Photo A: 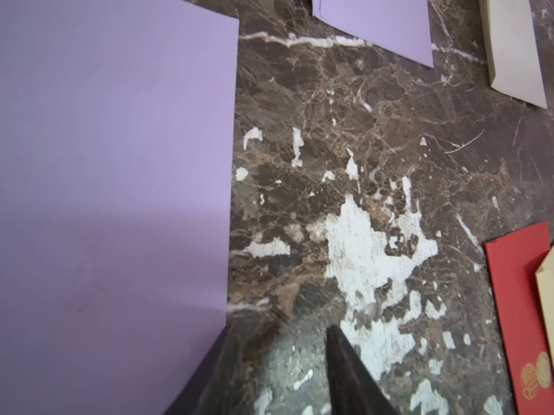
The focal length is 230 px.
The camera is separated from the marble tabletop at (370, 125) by 14.6 cm.
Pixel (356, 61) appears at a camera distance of 14.7 cm.
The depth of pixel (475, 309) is 16.9 cm.
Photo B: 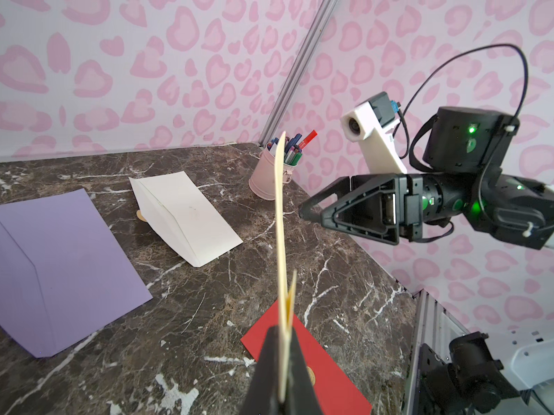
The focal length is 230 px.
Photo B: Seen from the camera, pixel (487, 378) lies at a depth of 36.8 cm.
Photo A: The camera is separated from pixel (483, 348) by 16.8 cm.
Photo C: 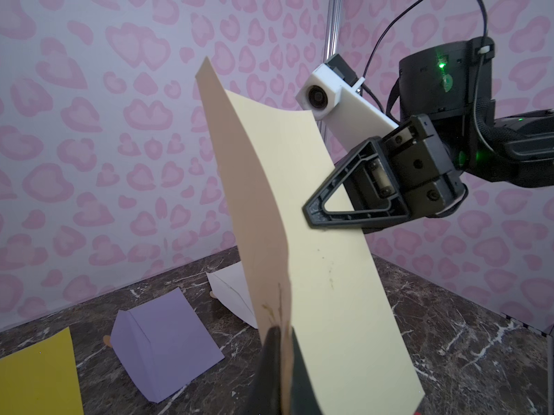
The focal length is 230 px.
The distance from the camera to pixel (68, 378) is 36.7 cm.
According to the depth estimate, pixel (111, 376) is 37.6 cm from the camera.
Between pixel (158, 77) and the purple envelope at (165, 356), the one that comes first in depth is the purple envelope at (165, 356).
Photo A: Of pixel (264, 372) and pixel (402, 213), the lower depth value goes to pixel (264, 372).
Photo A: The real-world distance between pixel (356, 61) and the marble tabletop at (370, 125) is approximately 4.0 cm.
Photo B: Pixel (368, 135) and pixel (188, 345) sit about 33.7 cm from each other.
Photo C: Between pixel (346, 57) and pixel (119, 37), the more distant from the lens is pixel (346, 57).
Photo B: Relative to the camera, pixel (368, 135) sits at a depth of 25.0 cm.
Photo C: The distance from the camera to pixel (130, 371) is 36.0 cm.
